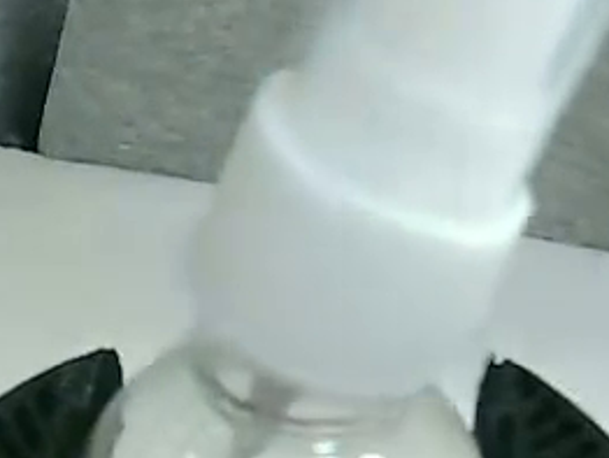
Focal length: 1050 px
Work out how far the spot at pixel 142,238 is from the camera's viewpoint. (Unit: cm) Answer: 28.3
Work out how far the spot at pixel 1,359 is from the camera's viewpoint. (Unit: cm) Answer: 24.0
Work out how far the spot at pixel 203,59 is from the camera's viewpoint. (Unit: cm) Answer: 27.8
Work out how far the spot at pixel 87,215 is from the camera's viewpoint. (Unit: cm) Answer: 29.0
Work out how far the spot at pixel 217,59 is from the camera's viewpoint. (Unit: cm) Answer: 27.7
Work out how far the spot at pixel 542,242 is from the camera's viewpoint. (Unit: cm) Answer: 29.6
